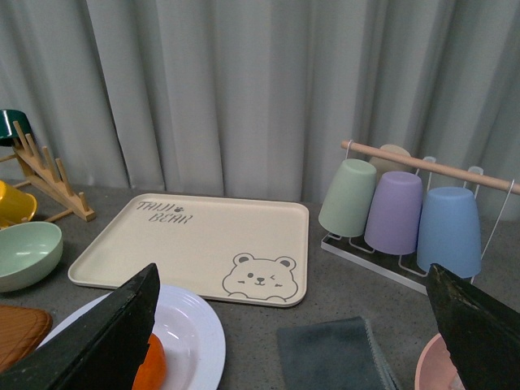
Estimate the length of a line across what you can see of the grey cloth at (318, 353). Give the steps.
Physical size ~ 12.3 cm
Opposite edges: (279, 353), (381, 353)
Size in pixels = 381 - 279 = 102 px
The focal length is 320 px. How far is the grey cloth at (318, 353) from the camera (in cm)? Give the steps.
Depth = focal length * physical size / size in pixels = 320 * 12.3 / 102 = 38.6 cm
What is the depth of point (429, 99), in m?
0.613
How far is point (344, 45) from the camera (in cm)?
56.1
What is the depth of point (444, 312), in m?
0.091
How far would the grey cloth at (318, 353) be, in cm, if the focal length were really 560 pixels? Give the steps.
Depth = focal length * physical size / size in pixels = 560 * 12.3 / 102 = 67.5 cm
